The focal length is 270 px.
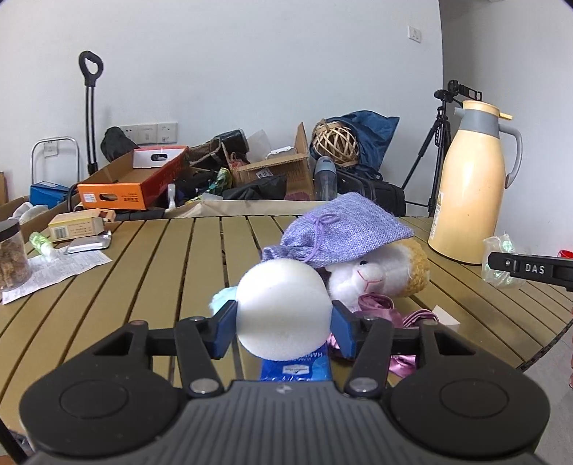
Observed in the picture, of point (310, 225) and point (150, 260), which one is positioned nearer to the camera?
point (310, 225)

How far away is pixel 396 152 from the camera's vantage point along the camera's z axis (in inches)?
49.99

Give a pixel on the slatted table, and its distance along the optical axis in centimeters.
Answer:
(159,259), 39.8 centimeters

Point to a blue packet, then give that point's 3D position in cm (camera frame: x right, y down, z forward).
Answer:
(298, 366), at (0.9, 10.1, 18.8)

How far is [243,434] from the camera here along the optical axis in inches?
1.66

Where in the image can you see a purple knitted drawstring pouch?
[345,229]

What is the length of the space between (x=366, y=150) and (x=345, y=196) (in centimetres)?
84.3

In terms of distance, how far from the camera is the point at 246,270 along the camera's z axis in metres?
0.388

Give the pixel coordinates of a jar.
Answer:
(10, 259)

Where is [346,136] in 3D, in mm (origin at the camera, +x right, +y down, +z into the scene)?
(242, -391, 1036)

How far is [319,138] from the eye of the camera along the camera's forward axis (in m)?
1.074

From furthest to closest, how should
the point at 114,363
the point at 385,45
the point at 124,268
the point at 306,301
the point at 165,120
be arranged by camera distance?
1. the point at 385,45
2. the point at 165,120
3. the point at 124,268
4. the point at 306,301
5. the point at 114,363

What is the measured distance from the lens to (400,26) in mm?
1066

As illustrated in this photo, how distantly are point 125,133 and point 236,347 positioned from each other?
1087mm

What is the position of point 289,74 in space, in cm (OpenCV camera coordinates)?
(1.5, -69.3, 104.6)

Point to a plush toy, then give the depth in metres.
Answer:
[374, 275], 0.216 metres

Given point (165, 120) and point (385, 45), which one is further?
point (385, 45)

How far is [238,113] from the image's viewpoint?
41.58 inches

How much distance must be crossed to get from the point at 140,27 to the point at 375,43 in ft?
3.651

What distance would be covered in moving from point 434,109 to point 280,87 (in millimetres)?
882

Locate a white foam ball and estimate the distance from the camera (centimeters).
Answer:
(283, 309), 13.4 centimeters

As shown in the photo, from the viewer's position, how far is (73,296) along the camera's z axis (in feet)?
0.888

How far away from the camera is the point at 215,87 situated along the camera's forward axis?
99.4 centimetres
